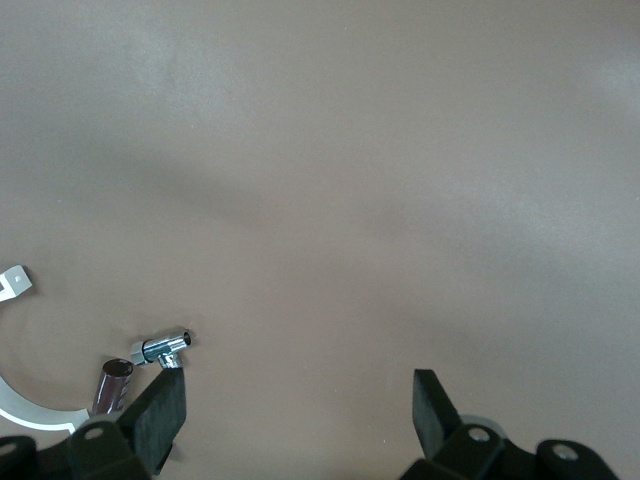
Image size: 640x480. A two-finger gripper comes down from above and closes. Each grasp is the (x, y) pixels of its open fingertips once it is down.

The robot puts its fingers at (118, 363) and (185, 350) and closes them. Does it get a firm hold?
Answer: No

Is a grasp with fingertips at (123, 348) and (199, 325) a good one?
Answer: Yes

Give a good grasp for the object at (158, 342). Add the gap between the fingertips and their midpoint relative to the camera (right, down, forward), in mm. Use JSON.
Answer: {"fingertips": [[127, 350], [202, 343]], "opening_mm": 83, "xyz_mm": [-167, 108, 407]}

